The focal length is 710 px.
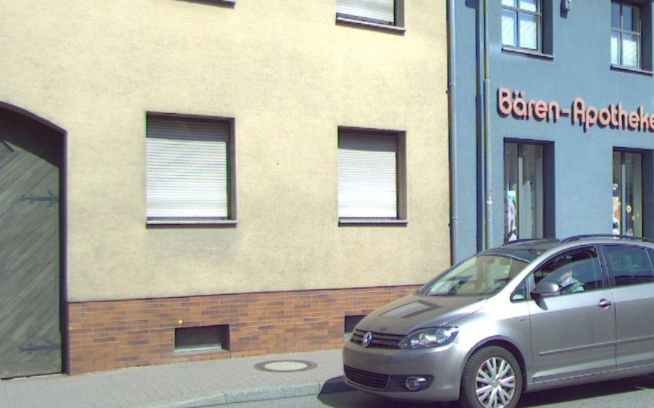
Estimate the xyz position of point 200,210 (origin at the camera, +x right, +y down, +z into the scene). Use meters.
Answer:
(-1.55, 0.08, 9.10)

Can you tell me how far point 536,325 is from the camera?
6.23m

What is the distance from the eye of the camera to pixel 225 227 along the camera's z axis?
896 centimetres

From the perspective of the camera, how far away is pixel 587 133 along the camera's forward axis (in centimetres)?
1172

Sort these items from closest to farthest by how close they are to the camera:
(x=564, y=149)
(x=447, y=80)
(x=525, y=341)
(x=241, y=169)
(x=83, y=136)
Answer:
(x=525, y=341)
(x=83, y=136)
(x=241, y=169)
(x=447, y=80)
(x=564, y=149)

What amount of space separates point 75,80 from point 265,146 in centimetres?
230

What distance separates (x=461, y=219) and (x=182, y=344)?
4.35 meters

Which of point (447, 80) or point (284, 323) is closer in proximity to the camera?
point (284, 323)

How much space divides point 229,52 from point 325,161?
1.81m

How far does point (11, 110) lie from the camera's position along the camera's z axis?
27.3ft

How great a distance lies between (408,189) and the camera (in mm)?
10158

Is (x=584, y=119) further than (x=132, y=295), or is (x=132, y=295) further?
(x=584, y=119)

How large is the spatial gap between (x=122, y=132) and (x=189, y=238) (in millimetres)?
1411

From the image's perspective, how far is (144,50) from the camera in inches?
340

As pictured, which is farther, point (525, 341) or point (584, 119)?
point (584, 119)

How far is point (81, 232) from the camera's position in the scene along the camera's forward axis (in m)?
8.28

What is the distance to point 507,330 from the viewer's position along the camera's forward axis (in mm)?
6127

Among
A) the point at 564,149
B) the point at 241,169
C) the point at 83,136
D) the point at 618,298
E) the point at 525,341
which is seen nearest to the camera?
the point at 525,341

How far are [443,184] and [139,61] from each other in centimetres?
446

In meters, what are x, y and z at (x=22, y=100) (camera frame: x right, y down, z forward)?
(-3.25, -1.07, 8.10)

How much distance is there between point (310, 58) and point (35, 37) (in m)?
3.24

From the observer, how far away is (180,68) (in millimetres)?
8799

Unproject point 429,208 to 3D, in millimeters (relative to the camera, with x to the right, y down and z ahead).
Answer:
(1521, 70, 10318)
